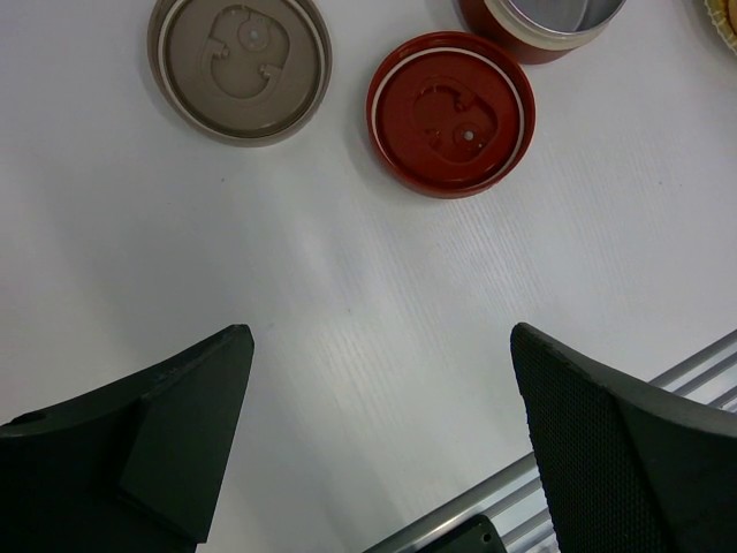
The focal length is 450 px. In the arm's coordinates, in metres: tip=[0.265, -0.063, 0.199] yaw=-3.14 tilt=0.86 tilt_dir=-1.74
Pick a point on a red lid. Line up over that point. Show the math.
Red lid: at (451, 103)
Spot straight below the gripper: (330, 296)
Gap right in the picture ≈ 0.085 m
Gap up in the picture ≈ 0.139 m
Picture right, in the arm's axes = (cos(yaw), sin(yaw)) = (cos(-3.14), sin(-3.14)) = (-1.000, -0.002)
Picture up, in the arm's axes = (-sin(yaw), cos(yaw)) = (0.002, -1.000)
Move = gap right × picture right + gap up × picture up = 0.085 × (-1.000, -0.002) + 0.139 × (0.002, -1.000) = (-0.085, -0.139) m
Target = tip + move = (0.265, -0.063) + (-0.085, -0.139) = (0.180, -0.202) m
Distance to move = √((-0.085)² + (-0.139)²) = 0.163 m
Already lined up (within 0.02 m)? 0.163 ≥ 0.02, so no
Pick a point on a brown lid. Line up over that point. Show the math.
Brown lid: at (242, 68)
Spot straight below the gripper: (330, 296)
Gap right in the picture ≈ -0.061 m
Gap up in the picture ≈ 0.156 m
Picture right, in the arm's axes = (cos(yaw), sin(yaw)) = (cos(-3.14), sin(-3.14)) = (-1.000, -0.002)
Picture up, in the arm's axes = (-sin(yaw), cos(yaw)) = (0.002, -1.000)
Move = gap right × picture right + gap up × picture up = -0.061 × (-1.000, -0.002) + 0.156 × (0.002, -1.000) = (0.061, -0.156) m
Target = tip + move = (0.265, -0.063) + (0.061, -0.156) = (0.326, -0.219) m
Distance to move = √(0.061² + (-0.156)²) = 0.168 m
Already lined up (within 0.02 m)? 0.168 ≥ 0.02, so no
